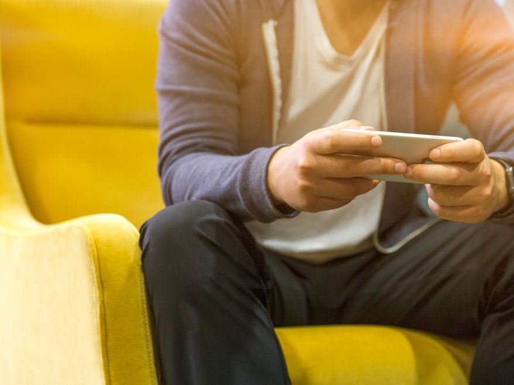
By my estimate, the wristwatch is 1.150 m from the camera.
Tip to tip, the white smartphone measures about 0.132 m.
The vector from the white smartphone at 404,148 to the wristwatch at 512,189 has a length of 0.253 m.
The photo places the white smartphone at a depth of 0.974 m.
